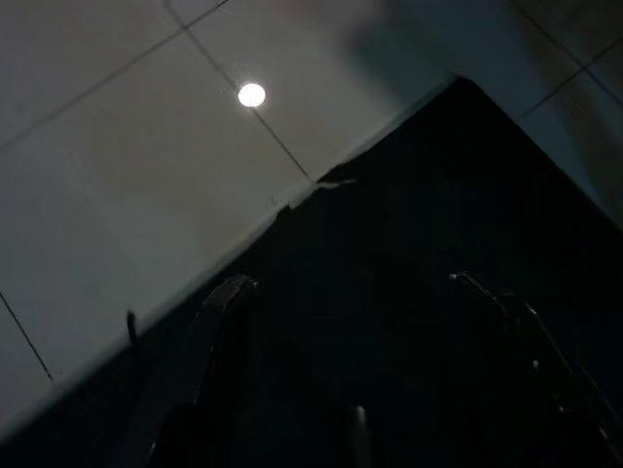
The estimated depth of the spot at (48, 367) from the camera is 60 cm.
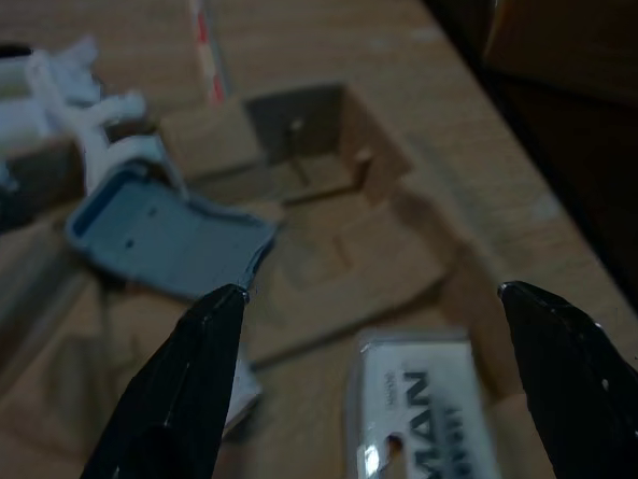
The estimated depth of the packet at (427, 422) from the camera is 15 cm.
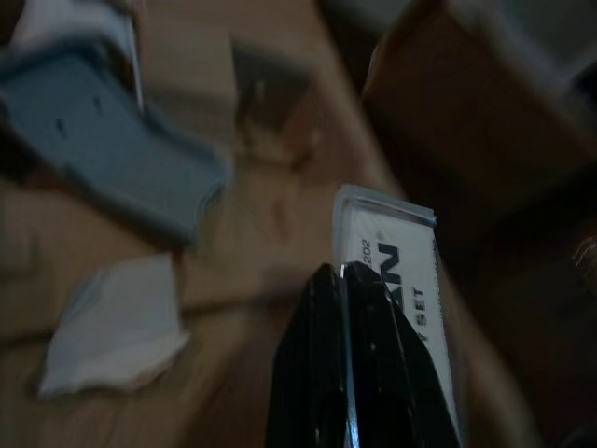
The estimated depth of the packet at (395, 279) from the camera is 13 cm.
